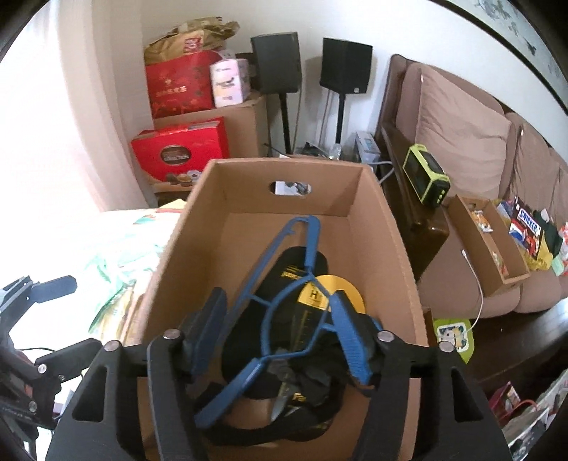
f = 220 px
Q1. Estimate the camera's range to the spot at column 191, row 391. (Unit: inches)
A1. 7.7 in

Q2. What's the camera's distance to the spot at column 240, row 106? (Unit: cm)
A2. 59.0 cm

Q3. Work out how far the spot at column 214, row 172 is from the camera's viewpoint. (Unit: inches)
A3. 12.0 in

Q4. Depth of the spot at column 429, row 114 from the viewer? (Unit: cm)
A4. 55.9 cm

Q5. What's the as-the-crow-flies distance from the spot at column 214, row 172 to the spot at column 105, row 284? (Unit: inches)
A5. 11.1 in

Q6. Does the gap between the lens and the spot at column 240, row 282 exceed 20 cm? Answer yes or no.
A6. yes

